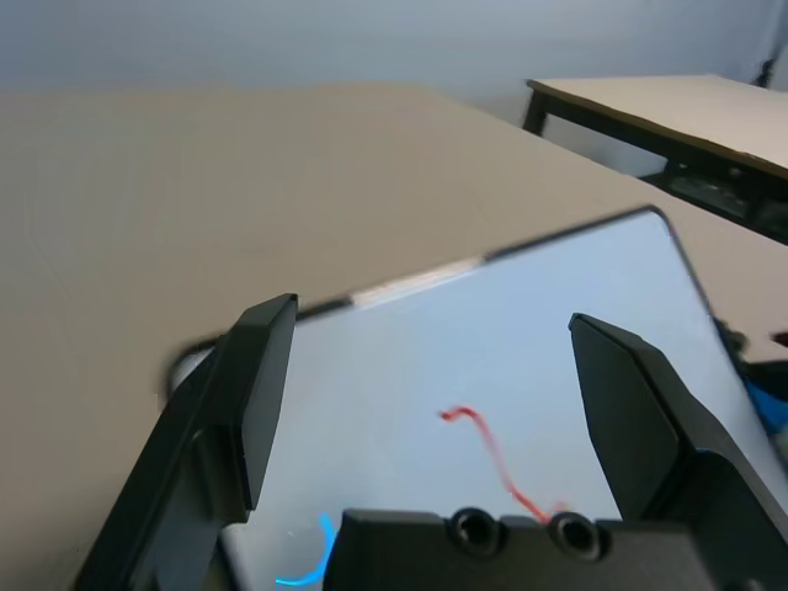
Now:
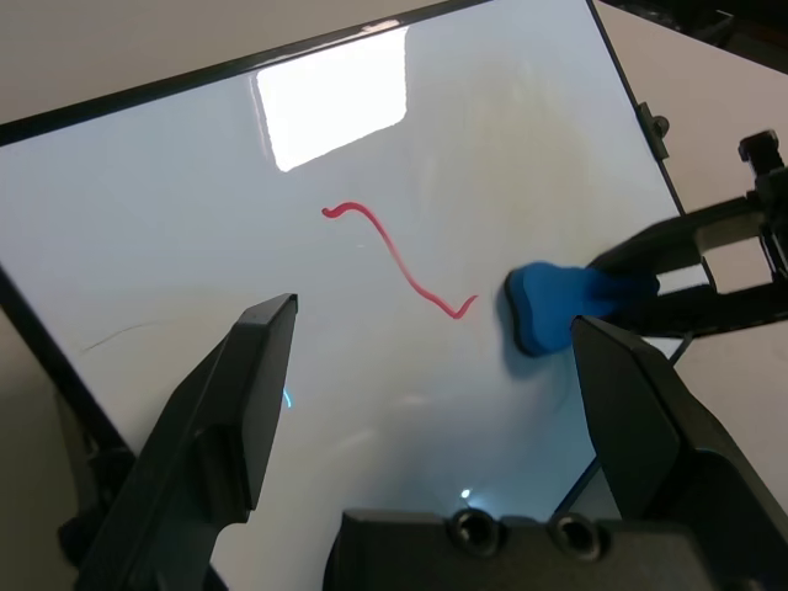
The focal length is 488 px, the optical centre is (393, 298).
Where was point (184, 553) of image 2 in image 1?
on the gripper
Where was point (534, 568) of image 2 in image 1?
on the gripper
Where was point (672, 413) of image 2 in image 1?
on the gripper
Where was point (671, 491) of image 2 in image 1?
on the gripper
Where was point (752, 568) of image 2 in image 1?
on the gripper
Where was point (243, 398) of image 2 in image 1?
on the gripper
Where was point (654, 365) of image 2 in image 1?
on the gripper
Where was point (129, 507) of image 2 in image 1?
on the gripper
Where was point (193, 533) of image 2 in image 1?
on the gripper
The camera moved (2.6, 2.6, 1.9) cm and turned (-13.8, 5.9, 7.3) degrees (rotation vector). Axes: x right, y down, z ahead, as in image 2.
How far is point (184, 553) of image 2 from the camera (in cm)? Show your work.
Same point in image 1: it moves with the camera, so can't triangulate
Depth: about 7.0 cm
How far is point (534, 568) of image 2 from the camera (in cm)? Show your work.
Same point in image 1: it moves with the camera, so can't triangulate
Depth: about 5.5 cm
